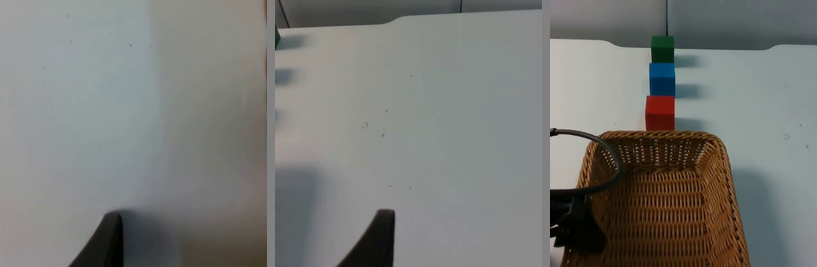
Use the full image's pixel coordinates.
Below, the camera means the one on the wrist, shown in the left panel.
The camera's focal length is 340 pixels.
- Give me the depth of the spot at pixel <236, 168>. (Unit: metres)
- 0.130m
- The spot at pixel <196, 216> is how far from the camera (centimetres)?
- 12.8cm
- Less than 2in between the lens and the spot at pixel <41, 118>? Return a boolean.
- false
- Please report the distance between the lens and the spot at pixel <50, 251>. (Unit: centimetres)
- 11.5cm
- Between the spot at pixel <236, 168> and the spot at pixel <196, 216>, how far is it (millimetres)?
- 24mm
